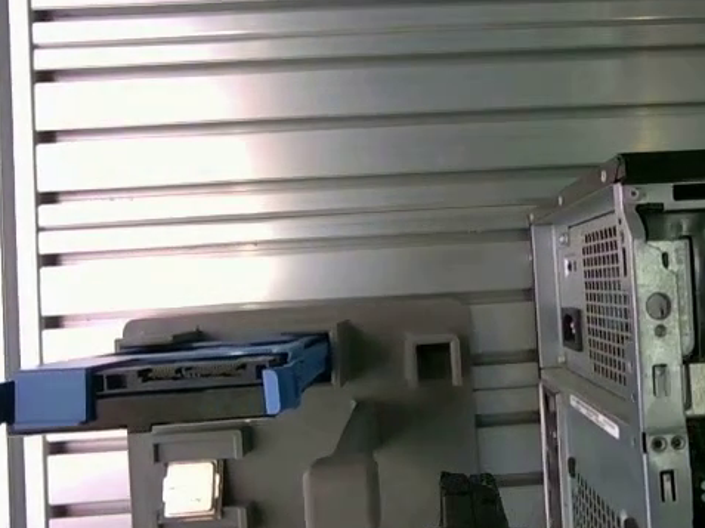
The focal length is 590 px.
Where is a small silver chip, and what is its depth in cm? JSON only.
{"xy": [192, 482], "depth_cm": 35.3}
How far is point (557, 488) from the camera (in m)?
0.33
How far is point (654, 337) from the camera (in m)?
0.21
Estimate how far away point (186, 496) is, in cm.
35.1
